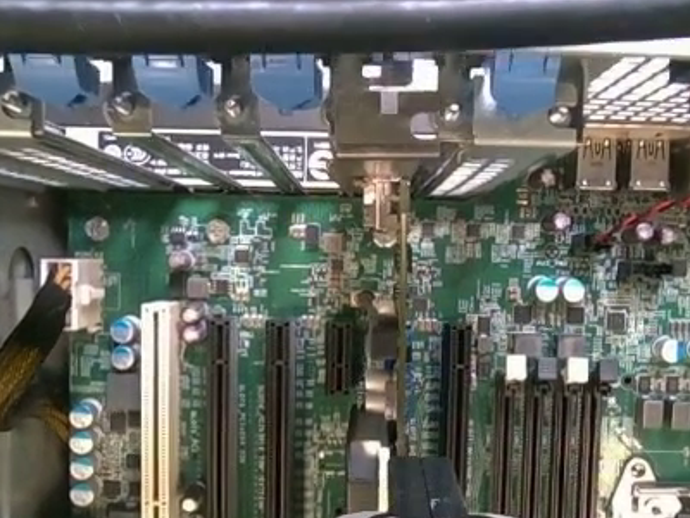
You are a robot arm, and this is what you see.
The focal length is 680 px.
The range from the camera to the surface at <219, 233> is 24.0 cm.
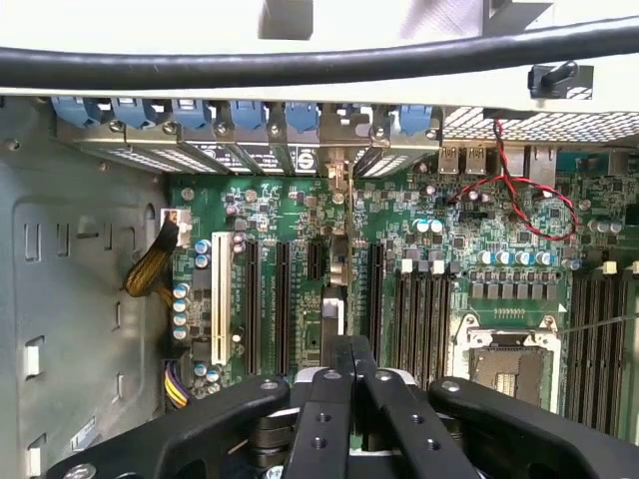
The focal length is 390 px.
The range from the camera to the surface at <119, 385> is 21.0 cm.
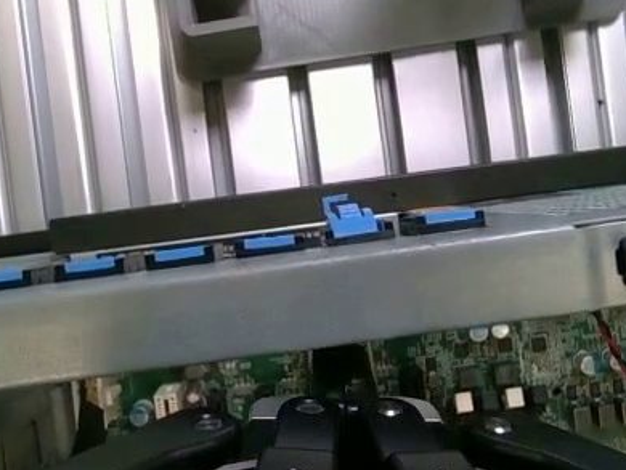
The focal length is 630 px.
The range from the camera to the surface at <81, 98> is 28.1 cm.
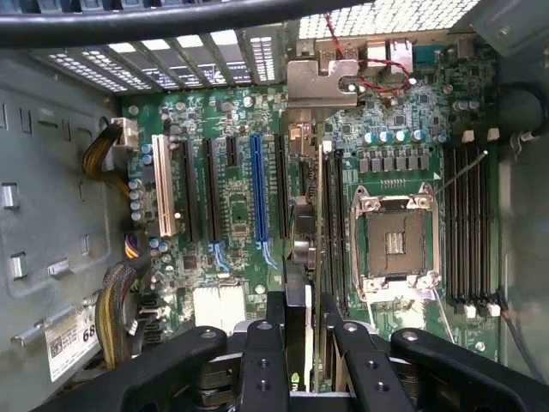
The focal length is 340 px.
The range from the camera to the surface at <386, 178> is 29.1 cm.
